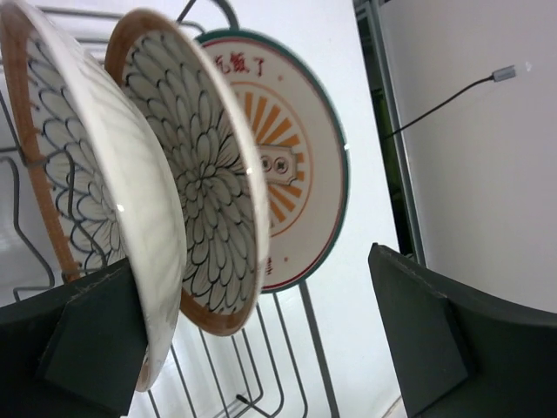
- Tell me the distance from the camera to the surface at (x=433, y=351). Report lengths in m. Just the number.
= 0.090
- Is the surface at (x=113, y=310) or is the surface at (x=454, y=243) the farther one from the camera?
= surface at (x=454, y=243)
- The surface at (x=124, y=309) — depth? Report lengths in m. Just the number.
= 0.111
